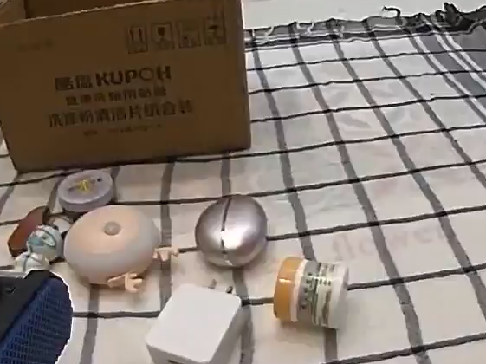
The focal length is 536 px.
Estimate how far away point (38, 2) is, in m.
0.522
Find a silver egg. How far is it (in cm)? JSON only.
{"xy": [230, 230], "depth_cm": 36.0}
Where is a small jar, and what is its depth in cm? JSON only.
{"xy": [309, 290], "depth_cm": 30.1}
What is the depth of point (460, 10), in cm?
76.5
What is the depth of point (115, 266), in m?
0.339
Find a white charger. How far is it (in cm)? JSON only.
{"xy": [192, 336], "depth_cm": 28.9}
